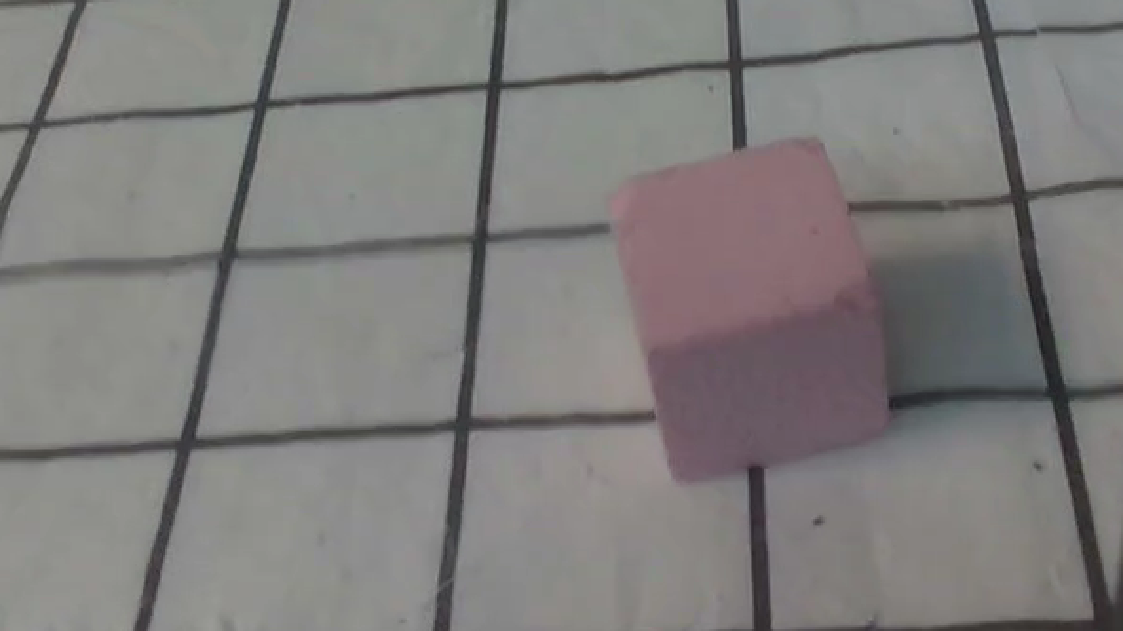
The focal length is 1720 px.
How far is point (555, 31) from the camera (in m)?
0.352
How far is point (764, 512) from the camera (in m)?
0.266
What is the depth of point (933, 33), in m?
0.334
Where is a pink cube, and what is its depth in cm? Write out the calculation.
Position in the image: (742, 253)
Edge pixels: (720, 158), (791, 459)
Size in pixels = √((791 − 720)² + (459 − 158)²) = 309 px
Physical size ≈ 4.8 cm
Distance from the camera = focal length × physical size / size in pixels = 1720 × 4.8 / 309 = 26.7 cm
